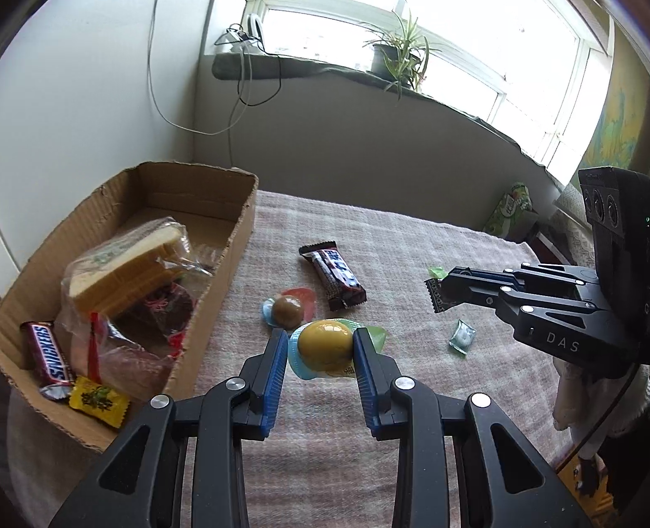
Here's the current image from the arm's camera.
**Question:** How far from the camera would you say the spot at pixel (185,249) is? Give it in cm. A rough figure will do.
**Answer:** Around 16 centimeters.

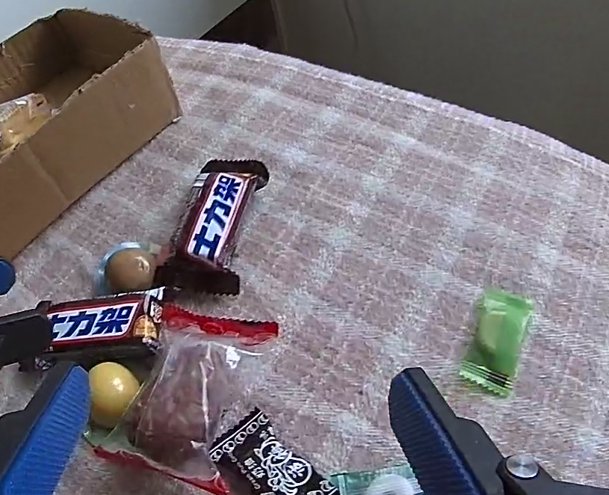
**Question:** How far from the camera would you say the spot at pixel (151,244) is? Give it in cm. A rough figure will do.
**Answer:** Around 24 centimeters.

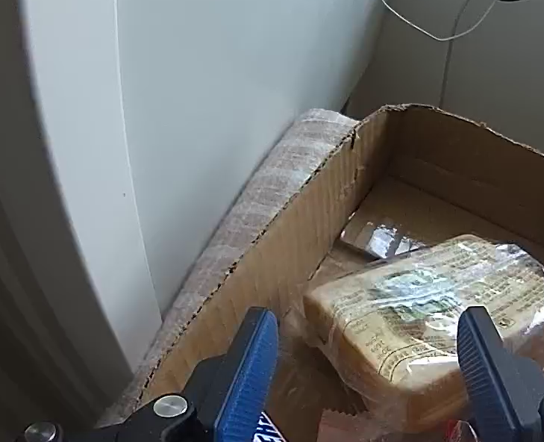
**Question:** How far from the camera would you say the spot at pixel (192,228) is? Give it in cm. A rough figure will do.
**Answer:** Around 25 centimeters.

